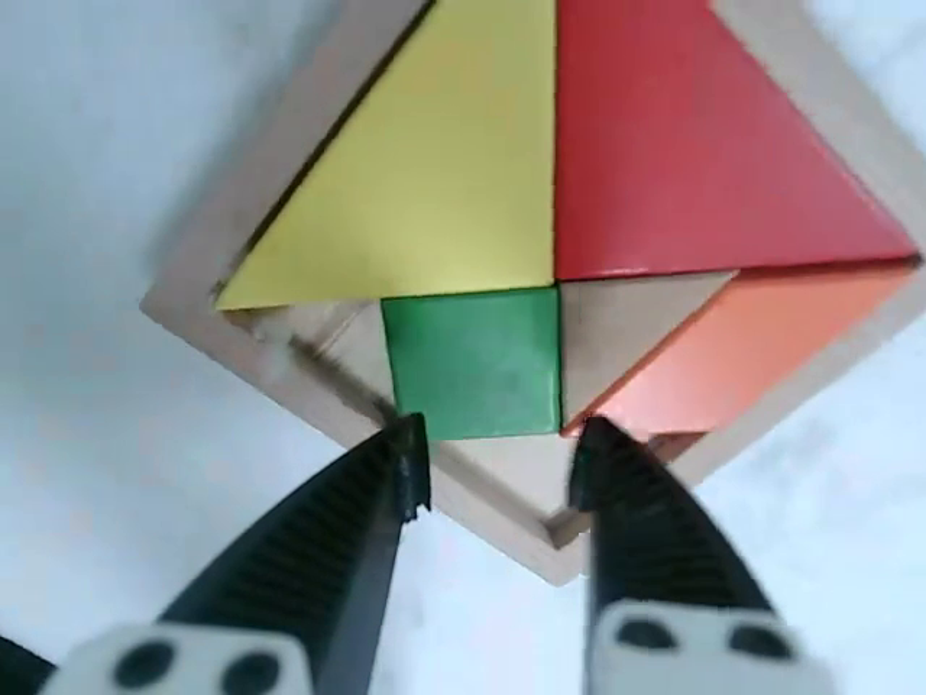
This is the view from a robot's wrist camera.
Question: To shift a zoomed-in viewing window from the yellow triangle at [434, 174] over to the red triangle at [680, 145], would the window move left or right?
Answer: right

Question: With image x growing to the right, if the target is the green square at [473, 362] and the gripper is at the red triangle at [680, 145], is the error (target x minus gripper x) positive or negative?
Answer: negative

